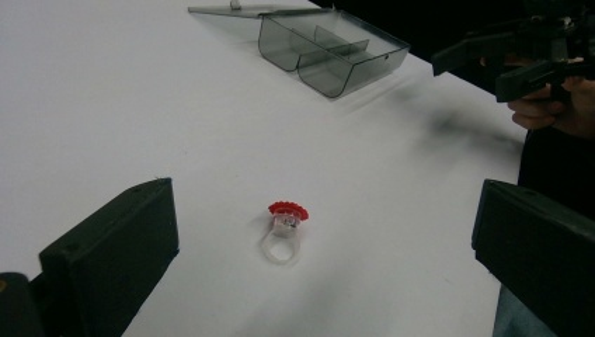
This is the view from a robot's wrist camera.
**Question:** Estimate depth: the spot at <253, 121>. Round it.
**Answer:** Roughly 27 cm

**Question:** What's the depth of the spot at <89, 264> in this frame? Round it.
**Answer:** Roughly 6 cm

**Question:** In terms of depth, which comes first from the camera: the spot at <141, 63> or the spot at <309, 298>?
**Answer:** The spot at <309, 298>

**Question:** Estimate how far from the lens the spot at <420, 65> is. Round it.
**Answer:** Roughly 52 cm

